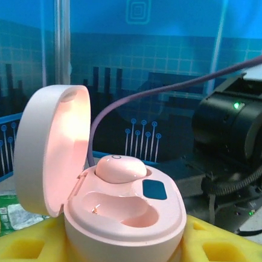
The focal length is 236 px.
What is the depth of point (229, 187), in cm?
19.0
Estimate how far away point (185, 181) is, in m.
0.19
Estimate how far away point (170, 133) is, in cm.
78.5
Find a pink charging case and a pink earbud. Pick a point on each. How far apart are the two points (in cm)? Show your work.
Pink charging case: at (121, 227), depth: about 6.2 cm
Pink earbud: at (120, 169), depth: about 9.0 cm
Gap in the image plane: about 1.2 cm
Depth gap = 9.0 - 6.2 = 2.8 cm
Straight-line distance = sqrt(gap in the image plane^2 + depth gap^2) = sqrt(1.2^2 + 2.8^2) = 3.0 cm
